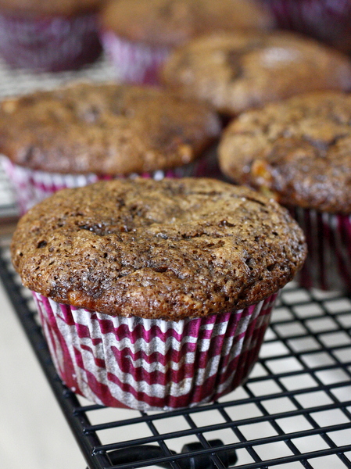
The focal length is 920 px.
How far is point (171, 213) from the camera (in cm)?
26.1
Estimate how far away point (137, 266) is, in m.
0.239
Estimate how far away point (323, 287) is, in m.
0.330
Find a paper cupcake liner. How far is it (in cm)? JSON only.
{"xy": [152, 353], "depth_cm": 24.9}
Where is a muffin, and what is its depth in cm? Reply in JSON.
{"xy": [156, 286], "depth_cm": 23.3}
